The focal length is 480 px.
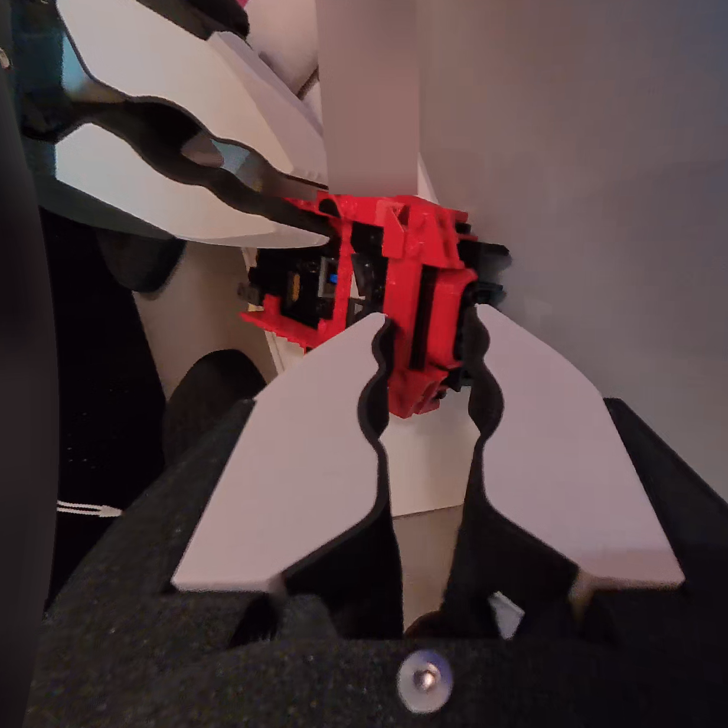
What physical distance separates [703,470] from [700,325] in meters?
0.038

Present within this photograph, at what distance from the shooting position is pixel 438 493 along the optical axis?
0.185 m

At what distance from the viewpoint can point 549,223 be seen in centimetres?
13.6

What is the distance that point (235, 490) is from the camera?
0.080m

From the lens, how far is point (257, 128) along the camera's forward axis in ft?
0.494

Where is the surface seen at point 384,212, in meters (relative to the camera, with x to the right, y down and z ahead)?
(0.007, -0.046, 0.144)

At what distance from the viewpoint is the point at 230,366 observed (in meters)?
0.280

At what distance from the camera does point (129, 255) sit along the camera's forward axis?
13.52 inches

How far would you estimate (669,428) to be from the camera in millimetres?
119

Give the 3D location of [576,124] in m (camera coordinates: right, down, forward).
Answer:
(0.061, -0.069, 0.126)

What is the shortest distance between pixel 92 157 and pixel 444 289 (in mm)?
126

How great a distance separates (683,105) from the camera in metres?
0.105

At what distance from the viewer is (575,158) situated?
12.8cm

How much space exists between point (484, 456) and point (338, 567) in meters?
0.029

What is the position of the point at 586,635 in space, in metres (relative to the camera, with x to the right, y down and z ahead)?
(0.031, 0.037, 0.062)

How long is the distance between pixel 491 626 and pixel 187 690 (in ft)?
0.491
